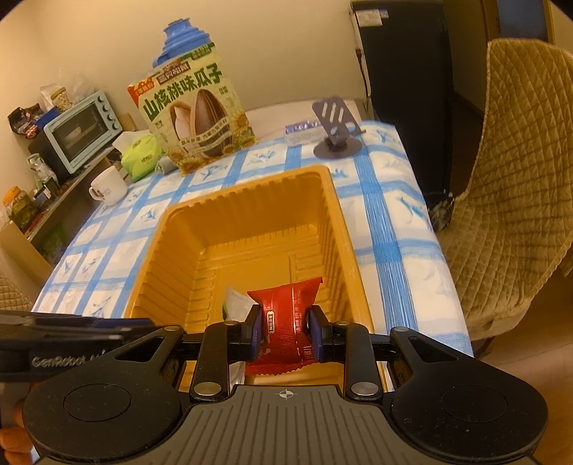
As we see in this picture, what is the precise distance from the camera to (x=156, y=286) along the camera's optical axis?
265mm

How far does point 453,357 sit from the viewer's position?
64mm

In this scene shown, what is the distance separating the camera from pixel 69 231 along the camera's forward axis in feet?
3.796

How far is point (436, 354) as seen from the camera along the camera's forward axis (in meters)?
0.070

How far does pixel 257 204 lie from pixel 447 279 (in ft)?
0.769

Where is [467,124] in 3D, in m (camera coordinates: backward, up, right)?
(-1.844, 1.125, 1.663)

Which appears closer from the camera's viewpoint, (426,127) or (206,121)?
(206,121)

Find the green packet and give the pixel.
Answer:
(237, 300)

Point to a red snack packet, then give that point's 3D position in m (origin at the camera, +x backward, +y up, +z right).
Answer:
[282,300], at (-0.143, -0.029, -0.002)

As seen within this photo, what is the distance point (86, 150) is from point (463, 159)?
2.333m

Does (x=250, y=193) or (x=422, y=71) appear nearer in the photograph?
(x=250, y=193)

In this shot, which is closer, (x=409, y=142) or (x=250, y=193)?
(x=250, y=193)

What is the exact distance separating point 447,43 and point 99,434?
997 millimetres

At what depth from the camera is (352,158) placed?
41.7cm

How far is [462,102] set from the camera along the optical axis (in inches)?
83.07

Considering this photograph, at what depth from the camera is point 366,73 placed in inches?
27.94

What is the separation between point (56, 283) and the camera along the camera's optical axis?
0.451 meters

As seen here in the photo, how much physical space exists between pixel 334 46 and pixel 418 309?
3.632ft

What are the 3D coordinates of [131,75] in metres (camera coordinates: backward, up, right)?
(-1.013, 0.895, -0.802)
